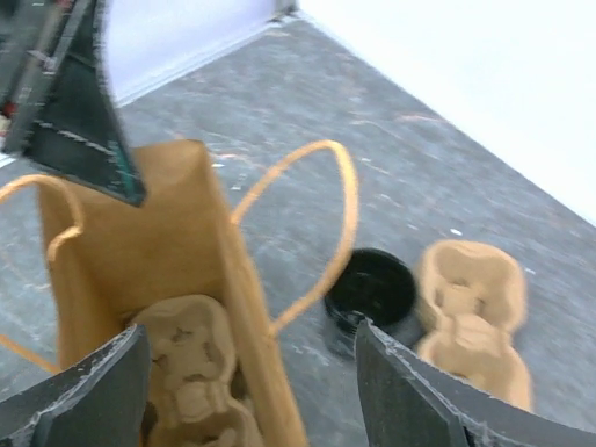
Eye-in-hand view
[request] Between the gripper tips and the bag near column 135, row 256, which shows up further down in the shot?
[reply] The gripper tips
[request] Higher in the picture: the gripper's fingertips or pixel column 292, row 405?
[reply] The gripper's fingertips
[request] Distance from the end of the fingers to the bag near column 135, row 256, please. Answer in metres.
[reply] Approximately 0.30 metres
